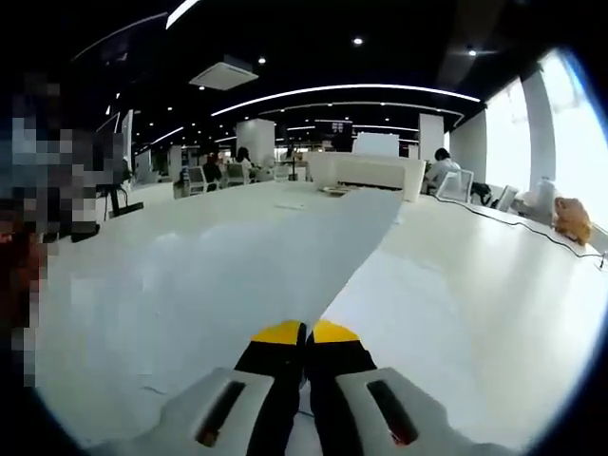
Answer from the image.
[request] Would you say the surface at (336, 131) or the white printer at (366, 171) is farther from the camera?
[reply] surface at (336, 131)
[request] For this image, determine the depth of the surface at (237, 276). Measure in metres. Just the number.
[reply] 0.178
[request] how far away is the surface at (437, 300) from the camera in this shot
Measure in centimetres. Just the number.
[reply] 14.1
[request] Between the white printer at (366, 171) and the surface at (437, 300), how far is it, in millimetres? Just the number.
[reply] 596
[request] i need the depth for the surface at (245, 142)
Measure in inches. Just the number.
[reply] 202.2
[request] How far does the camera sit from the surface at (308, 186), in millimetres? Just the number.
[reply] 877
